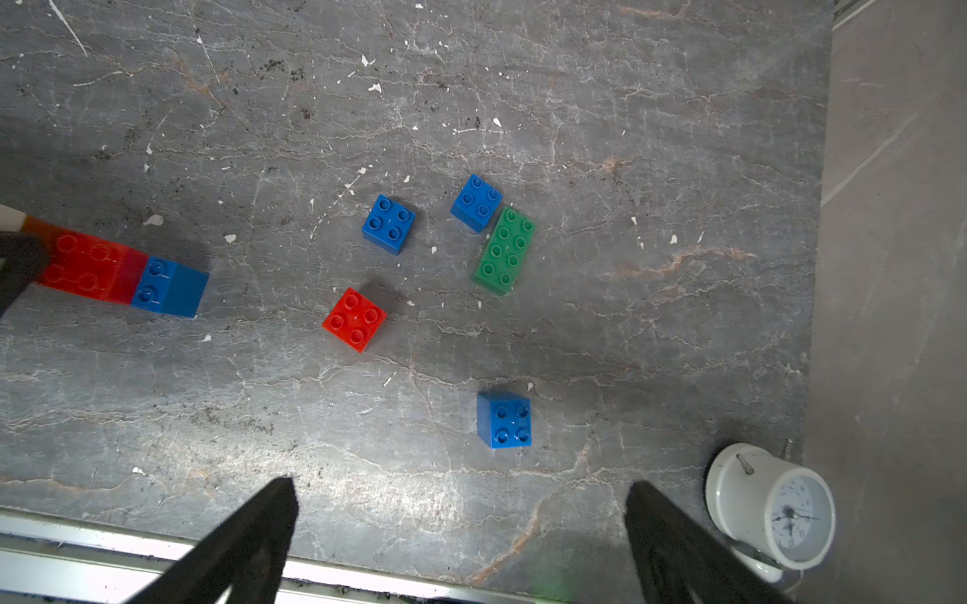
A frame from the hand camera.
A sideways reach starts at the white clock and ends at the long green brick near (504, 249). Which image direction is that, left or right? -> left
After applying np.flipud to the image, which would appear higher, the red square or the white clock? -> the white clock
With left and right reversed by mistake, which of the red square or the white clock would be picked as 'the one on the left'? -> the white clock
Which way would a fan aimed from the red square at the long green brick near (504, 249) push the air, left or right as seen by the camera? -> right
